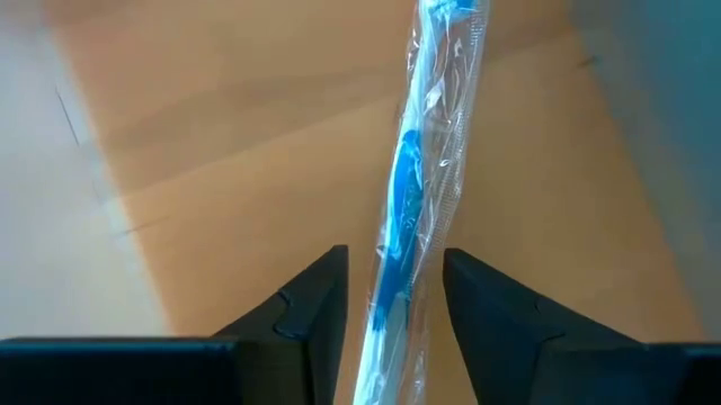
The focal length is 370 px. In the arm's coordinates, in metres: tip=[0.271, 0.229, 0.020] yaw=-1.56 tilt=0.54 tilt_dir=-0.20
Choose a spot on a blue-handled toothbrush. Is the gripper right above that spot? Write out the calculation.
Blue-handled toothbrush: at (402, 203)
Spot straight below the gripper: (391, 269)
Gap right in the image ~ 0.003 m
Gap up in the image ~ 0.021 m
Image right, in the arm's axes = (cos(yaw), sin(yaw)) = (cos(-1.56), sin(-1.56)) = (0.011, -1.000)
Image up, in the arm's axes = (-sin(yaw), cos(yaw)) = (1.000, 0.011)
Move = gap right * image right + gap up * image up = 0.003 * (0.011, -1.000) + 0.021 * (1.000, 0.011) = (0.021, -0.003) m
Goal = tip + move = (0.271, 0.229) + (0.021, -0.003) = (0.292, 0.226) m
Length of the move = sqrt(0.021**2 + (-0.003)**2) = 0.021 m
Lined up (within 0.02 m)? 0.021 >= 0.02, so no
